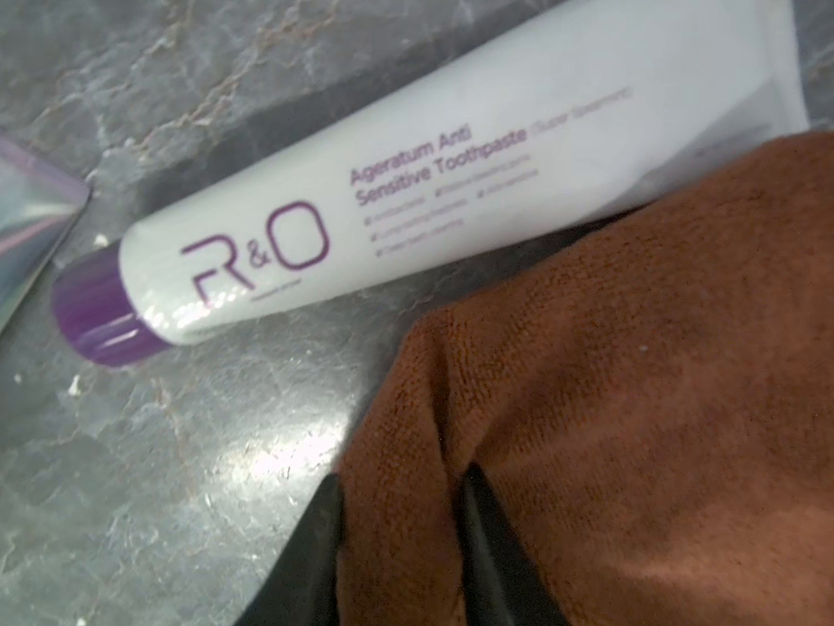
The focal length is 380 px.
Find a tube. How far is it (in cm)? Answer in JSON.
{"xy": [626, 92], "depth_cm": 7.8}
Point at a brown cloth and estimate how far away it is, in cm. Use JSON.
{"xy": [694, 393], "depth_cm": 8.7}
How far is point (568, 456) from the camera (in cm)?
9.1
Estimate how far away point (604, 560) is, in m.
0.097
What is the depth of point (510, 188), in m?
0.083
